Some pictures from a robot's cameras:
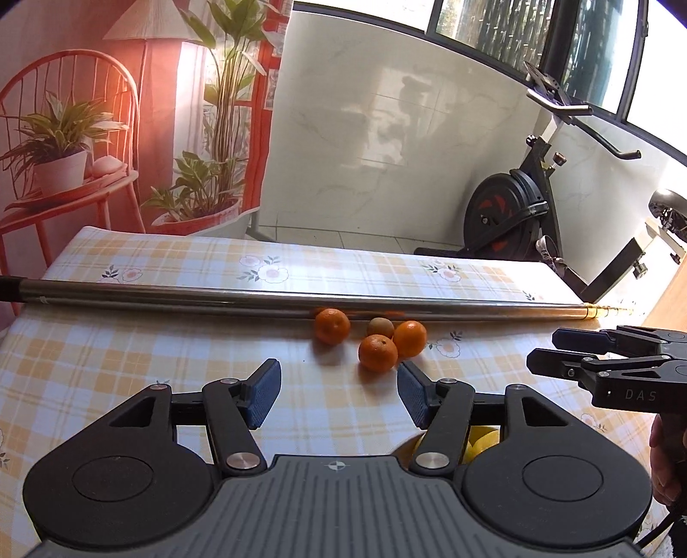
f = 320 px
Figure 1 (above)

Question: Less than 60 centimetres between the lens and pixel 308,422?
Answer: Yes.

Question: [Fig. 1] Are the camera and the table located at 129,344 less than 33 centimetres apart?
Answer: Yes.

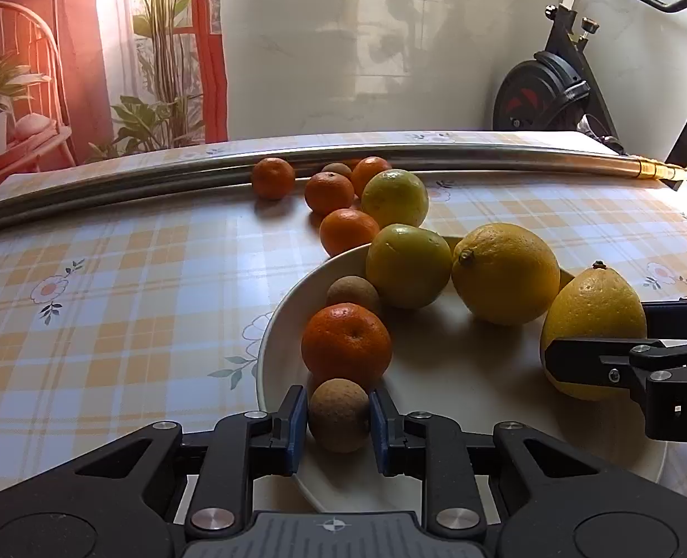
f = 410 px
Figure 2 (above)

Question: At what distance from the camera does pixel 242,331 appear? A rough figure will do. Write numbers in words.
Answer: Twenty-two centimetres.

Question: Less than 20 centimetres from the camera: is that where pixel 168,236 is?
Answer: No.

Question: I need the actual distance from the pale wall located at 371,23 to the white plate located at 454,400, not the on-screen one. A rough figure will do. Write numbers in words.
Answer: One hundred forty centimetres.

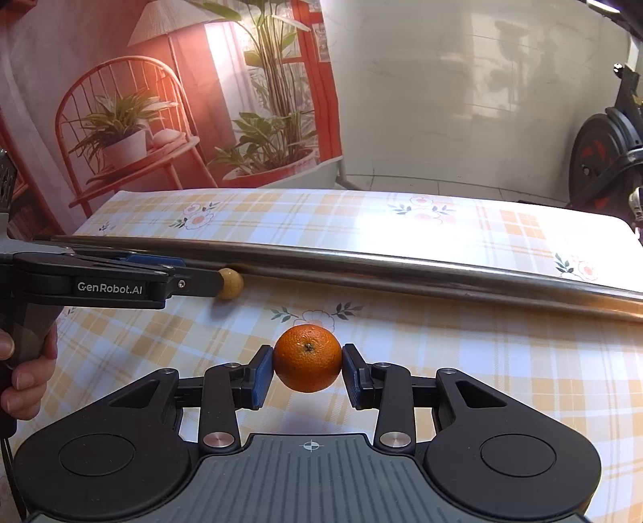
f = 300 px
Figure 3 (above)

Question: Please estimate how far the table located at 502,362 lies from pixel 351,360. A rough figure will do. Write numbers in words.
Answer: Thirteen centimetres.

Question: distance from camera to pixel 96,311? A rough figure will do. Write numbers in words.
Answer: Twenty-seven centimetres.

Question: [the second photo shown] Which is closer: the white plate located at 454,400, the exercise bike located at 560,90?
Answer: The white plate.

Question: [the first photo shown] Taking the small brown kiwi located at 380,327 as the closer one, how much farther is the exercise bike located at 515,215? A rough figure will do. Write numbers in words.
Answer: Seventy-seven centimetres.

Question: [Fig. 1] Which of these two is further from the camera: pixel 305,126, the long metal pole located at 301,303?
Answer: Pixel 305,126.

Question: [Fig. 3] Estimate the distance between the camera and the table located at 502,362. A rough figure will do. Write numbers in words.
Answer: Seventeen centimetres.

